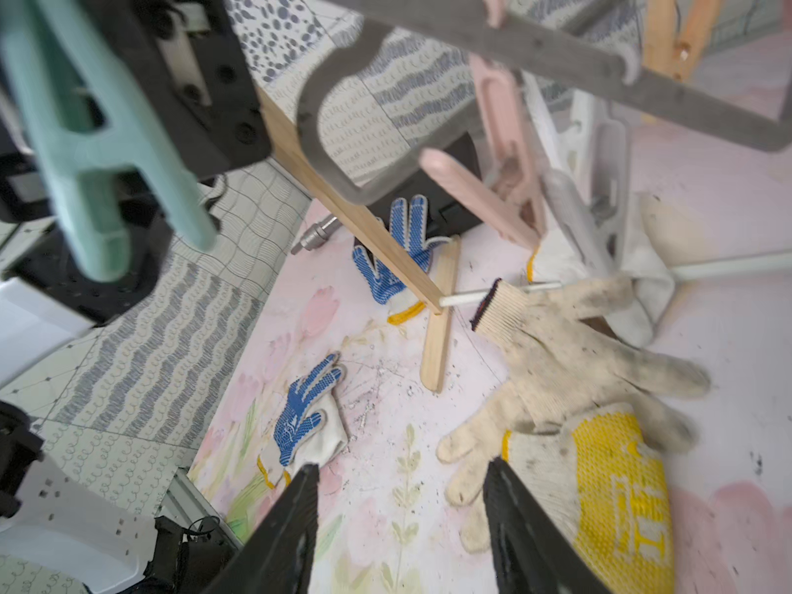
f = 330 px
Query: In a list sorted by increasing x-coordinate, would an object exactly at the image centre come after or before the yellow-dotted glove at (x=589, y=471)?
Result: Before.
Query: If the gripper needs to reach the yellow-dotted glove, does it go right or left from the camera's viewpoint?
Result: Right.
